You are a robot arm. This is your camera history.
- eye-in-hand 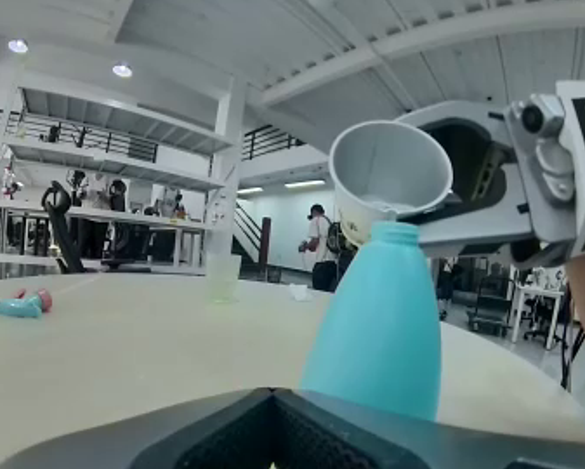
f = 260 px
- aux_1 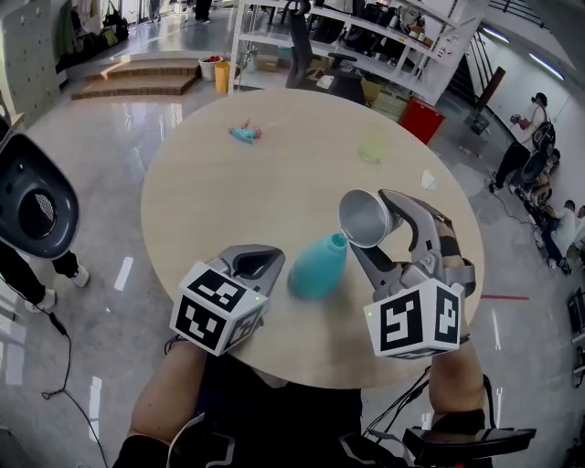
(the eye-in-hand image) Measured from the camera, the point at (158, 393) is 0.17 metres away.
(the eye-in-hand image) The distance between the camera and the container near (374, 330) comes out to 0.12 metres.
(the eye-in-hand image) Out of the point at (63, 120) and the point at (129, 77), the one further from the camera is the point at (129, 77).
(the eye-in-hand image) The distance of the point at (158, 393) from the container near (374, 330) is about 0.17 metres.
